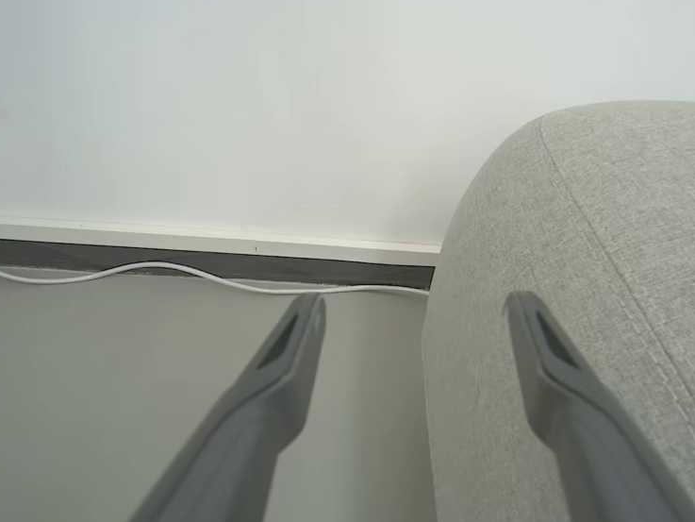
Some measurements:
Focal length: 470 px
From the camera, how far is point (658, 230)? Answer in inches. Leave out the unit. 6.2
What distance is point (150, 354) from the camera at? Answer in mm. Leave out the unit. 474
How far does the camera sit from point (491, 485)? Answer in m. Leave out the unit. 0.175
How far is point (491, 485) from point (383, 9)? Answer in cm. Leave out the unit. 34.4
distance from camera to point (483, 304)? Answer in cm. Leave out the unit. 21.8
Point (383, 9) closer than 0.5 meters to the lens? yes
